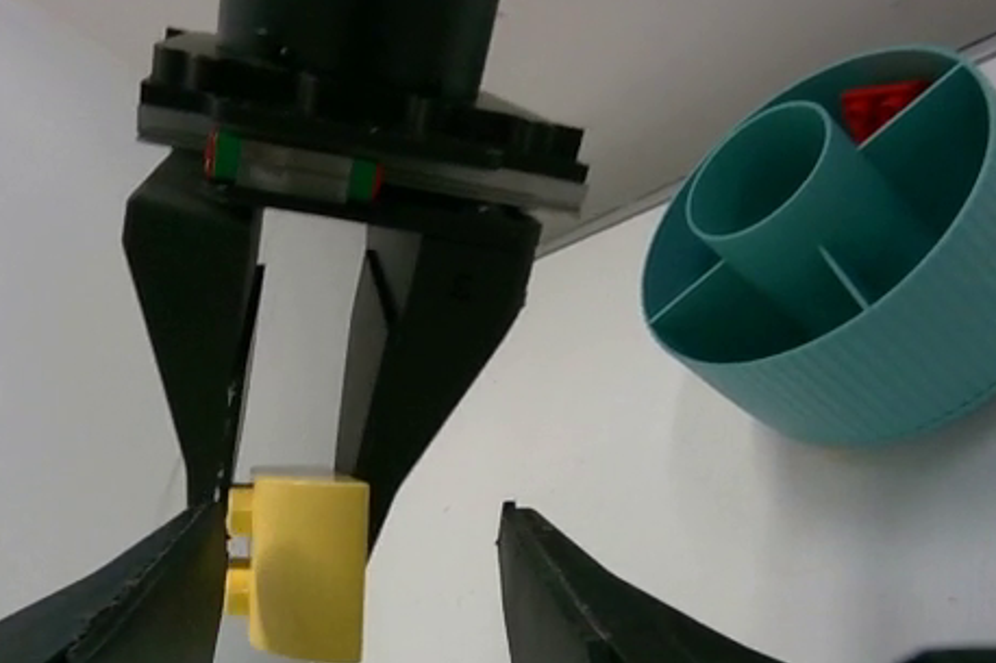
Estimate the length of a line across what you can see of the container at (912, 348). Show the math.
Real size ≈ 14.4 cm
Edge pixels: (753, 113), (966, 412)
Apparent size = sqrt((966 - 753)^2 + (412 - 113)^2) = 367 px
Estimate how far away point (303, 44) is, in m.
0.156
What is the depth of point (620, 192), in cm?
68.1
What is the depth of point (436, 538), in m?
0.613
